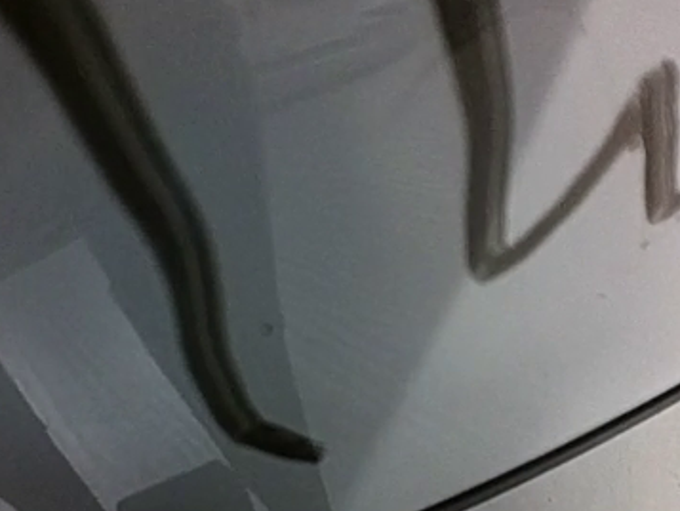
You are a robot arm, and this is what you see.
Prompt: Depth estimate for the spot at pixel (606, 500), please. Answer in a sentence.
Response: I'd say 0.107 meters.

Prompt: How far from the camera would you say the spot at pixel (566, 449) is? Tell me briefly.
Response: 0.108 meters, roughly.

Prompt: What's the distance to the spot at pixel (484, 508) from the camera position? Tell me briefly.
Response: About 0.104 meters.

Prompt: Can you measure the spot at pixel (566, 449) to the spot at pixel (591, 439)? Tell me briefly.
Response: 0.006 meters or so.

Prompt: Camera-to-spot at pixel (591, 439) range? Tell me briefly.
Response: Estimated at 0.109 meters.

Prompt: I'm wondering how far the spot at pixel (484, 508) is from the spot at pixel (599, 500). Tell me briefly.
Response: About 0.023 meters apart.

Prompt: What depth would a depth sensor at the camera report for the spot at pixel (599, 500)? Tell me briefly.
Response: Looks like 0.107 meters.

